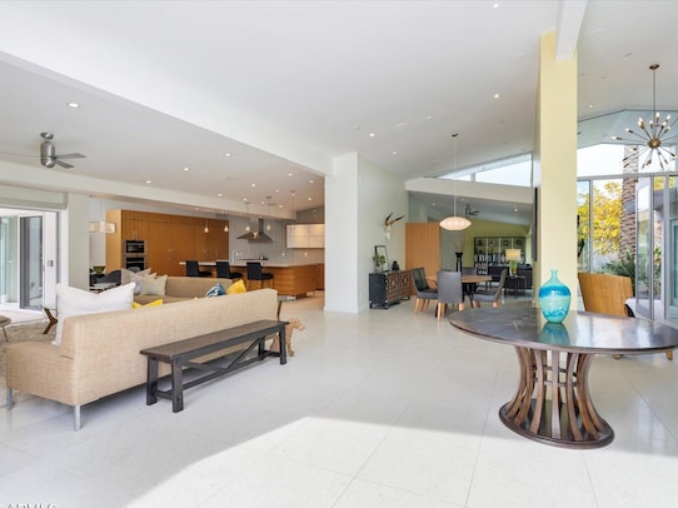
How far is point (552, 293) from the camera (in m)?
2.467
